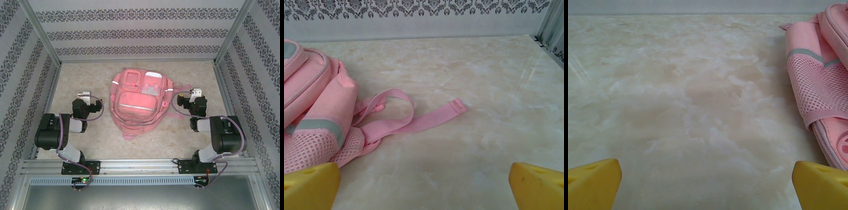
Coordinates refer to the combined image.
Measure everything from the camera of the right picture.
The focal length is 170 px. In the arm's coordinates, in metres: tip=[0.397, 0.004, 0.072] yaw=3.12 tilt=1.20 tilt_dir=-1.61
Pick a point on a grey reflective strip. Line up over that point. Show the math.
Grey reflective strip: pixel (804, 52)
Spot straight below the gripper: (702, 199)
Offset right in the picture ≈ 0.116 m
Offset up in the picture ≈ 0.148 m
Picture right, in the arm's axes = (cos(yaw), sin(yaw)) = (cos(3.12), sin(3.12)) = (-1.000, 0.022)
Picture up, in the arm's axes = (-sin(yaw), cos(yaw)) = (-0.022, -1.000)
Move = offset right × picture right + offset up × picture up = 0.116 × (-1.000, 0.022) + 0.148 × (-0.022, -1.000) = (-0.119, -0.145) m
New position = tip + move = (0.397, 0.004) + (-0.119, -0.145) = (0.278, -0.141) m
Distance to move = √((-0.119)² + (-0.145)²) = 0.188 m
Lined up to begin with (within 0.02 m)? 0.188 ≥ 0.02, so no
